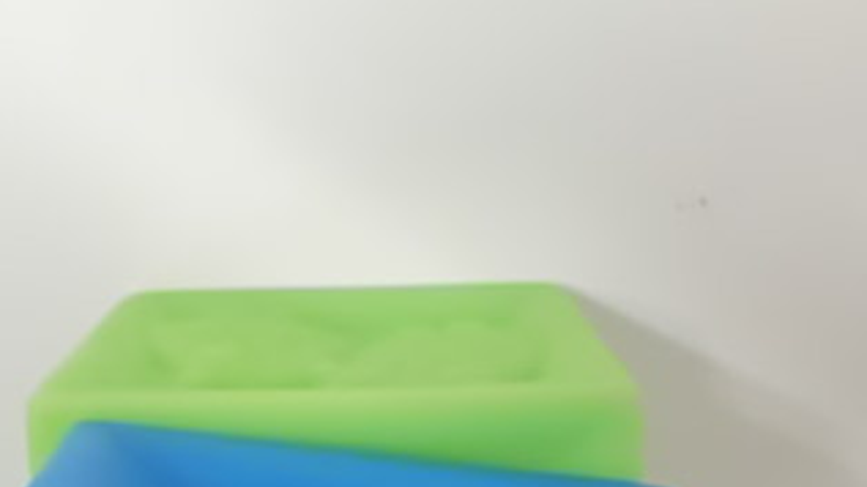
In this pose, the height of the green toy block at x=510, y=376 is 0.05 meters.
